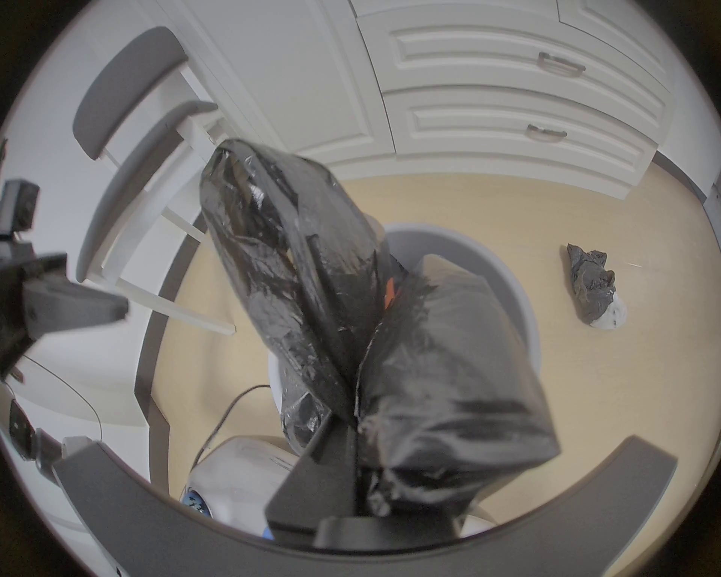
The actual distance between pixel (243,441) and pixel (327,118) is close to 67 cm.
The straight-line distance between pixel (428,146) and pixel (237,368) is 80 cm.
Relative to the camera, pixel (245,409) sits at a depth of 41 cm.
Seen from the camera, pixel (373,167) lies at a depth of 55 cm.
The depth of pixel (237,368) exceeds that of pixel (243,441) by 31 cm.
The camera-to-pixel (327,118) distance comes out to 41 cm.
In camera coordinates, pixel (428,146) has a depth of 44 cm.
